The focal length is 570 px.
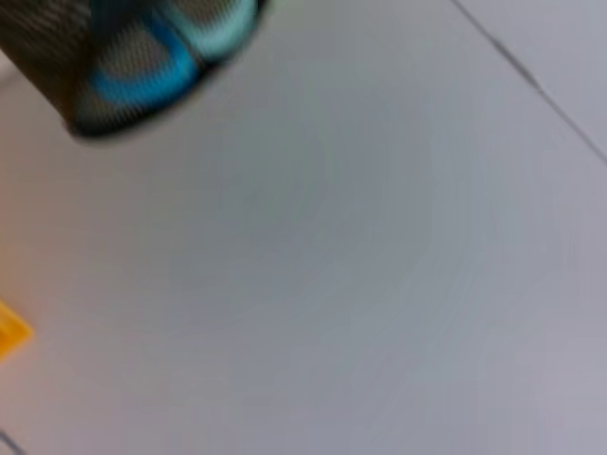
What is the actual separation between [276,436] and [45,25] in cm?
22.7

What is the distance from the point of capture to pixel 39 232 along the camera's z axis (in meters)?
0.301

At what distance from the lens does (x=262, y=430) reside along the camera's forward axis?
30.3 cm

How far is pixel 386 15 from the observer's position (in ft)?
1.300

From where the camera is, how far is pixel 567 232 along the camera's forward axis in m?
0.395

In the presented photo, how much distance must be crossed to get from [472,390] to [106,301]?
0.707 ft

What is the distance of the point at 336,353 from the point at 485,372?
0.317 ft

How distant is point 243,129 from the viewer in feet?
1.133

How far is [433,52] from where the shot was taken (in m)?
0.398

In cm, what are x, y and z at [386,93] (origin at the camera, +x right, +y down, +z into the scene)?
(5.0, -8.9, 37.8)

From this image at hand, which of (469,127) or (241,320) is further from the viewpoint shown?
(469,127)

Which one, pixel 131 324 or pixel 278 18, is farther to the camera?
pixel 278 18

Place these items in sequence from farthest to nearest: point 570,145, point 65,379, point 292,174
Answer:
1. point 570,145
2. point 292,174
3. point 65,379

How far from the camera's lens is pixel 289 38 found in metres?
0.371

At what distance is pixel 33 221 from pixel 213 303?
102mm

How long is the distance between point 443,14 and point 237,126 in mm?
177

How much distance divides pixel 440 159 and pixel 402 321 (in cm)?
11.1

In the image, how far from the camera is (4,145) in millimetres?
307

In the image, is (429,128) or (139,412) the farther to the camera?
(429,128)

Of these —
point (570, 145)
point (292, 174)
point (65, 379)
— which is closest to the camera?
point (65, 379)

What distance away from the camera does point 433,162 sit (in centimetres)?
37.3

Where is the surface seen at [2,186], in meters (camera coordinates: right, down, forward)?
(-0.160, -0.022, 0.301)

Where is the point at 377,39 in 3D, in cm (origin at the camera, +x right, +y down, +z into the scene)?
(4.6, -12.8, 38.8)
